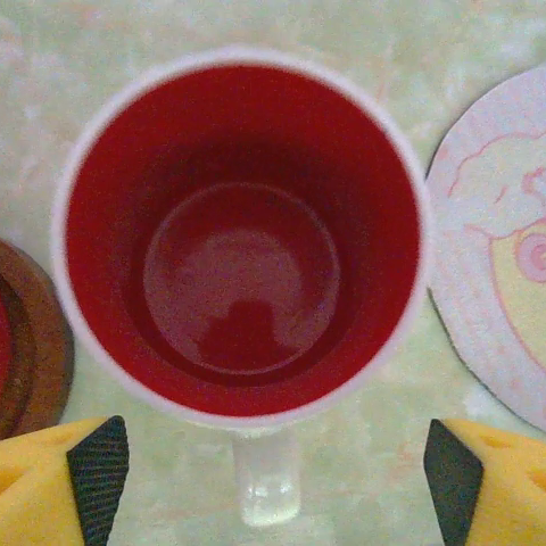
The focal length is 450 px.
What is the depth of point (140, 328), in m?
0.16
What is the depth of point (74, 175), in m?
0.10
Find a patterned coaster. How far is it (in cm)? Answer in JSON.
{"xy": [531, 175], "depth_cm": 20.1}
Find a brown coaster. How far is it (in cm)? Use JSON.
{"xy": [31, 404], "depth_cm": 15.9}
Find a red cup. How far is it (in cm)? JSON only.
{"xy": [240, 224], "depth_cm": 17.8}
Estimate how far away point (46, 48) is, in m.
0.19
